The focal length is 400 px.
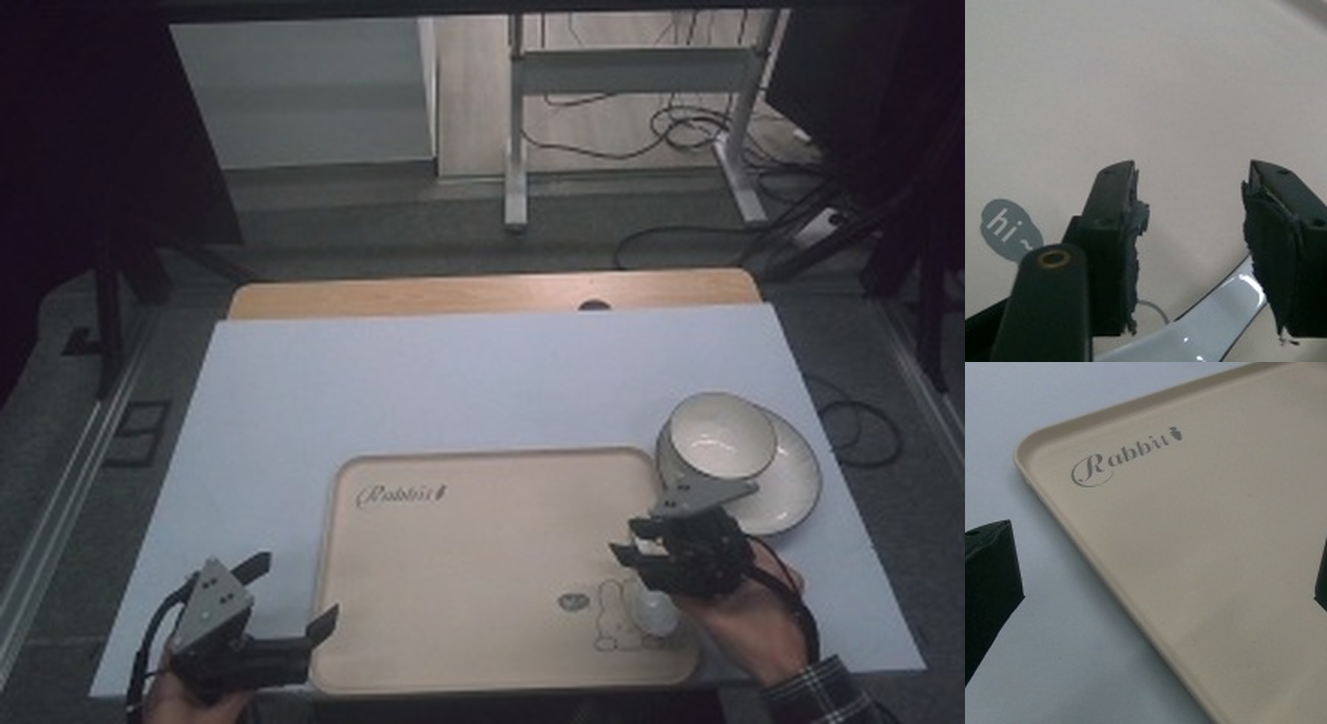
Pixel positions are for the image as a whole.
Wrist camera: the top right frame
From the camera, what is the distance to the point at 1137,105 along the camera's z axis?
182mm

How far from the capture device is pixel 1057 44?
0.200 metres

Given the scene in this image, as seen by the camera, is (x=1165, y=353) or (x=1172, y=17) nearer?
(x=1165, y=353)

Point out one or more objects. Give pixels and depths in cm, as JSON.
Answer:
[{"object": "white spoon", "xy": [1201, 324], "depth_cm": 13.5}]

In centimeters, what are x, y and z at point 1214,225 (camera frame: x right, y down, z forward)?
(2.7, 1.7, 15.6)

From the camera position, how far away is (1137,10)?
0.682 feet

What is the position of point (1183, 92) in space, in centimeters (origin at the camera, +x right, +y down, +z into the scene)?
(1.8, -4.1, 18.4)

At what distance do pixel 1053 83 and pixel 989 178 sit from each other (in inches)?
2.14

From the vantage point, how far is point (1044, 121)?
181 millimetres

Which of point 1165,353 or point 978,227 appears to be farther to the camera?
point 978,227

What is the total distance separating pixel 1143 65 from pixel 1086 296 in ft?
0.494

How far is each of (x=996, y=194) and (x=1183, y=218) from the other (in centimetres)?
7.8

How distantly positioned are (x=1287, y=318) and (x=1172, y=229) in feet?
0.272

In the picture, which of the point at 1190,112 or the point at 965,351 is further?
the point at 1190,112

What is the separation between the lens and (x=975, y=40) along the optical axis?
20.4cm

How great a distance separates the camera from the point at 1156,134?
0.575 ft

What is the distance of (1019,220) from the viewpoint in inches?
6.34

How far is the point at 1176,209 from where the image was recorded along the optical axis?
160 millimetres
